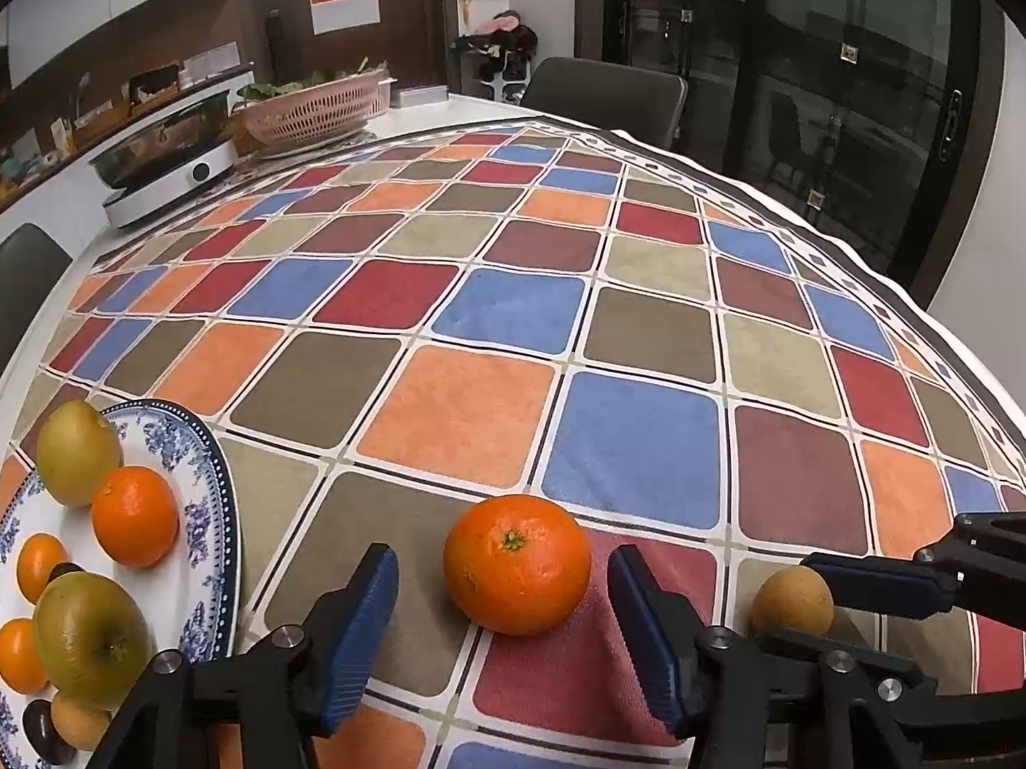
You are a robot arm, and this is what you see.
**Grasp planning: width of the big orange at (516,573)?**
Looks like 0.040 m.

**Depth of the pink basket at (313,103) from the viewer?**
Around 0.430 m.

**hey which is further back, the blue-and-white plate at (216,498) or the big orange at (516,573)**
The blue-and-white plate, it's more distant.

